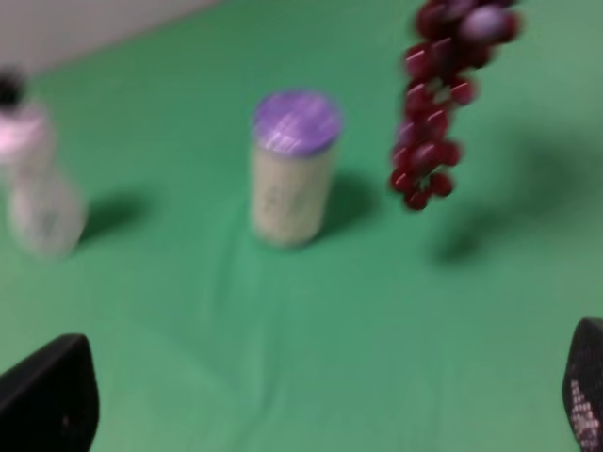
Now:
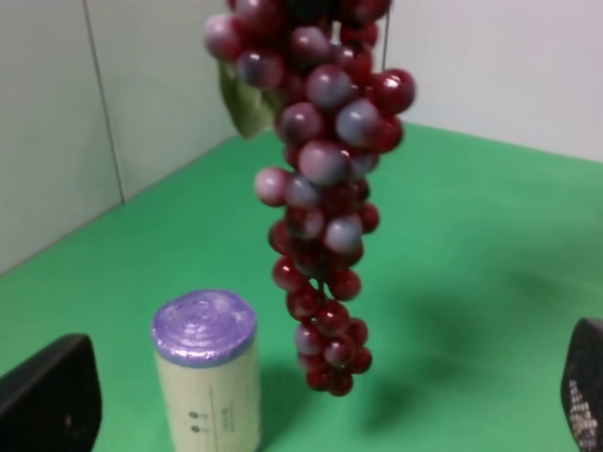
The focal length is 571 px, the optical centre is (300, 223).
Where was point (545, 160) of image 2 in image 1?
out of view
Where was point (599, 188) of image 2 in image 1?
out of view
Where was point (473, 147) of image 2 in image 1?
out of view
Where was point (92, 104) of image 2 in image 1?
out of view
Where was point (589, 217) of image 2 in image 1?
out of view
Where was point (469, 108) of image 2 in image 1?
out of view
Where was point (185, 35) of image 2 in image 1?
out of view
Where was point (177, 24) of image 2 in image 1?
out of view
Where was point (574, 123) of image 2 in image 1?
out of view
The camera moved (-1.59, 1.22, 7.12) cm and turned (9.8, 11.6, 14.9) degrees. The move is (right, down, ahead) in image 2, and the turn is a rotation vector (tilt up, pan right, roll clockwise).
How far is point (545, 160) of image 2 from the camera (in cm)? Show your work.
Same point in image 1: out of view, so can't triangulate
Depth by eye ≈ 73.4 cm
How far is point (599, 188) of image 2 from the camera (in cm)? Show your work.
Same point in image 1: out of view, so can't triangulate
Depth by eye ≈ 69.7 cm
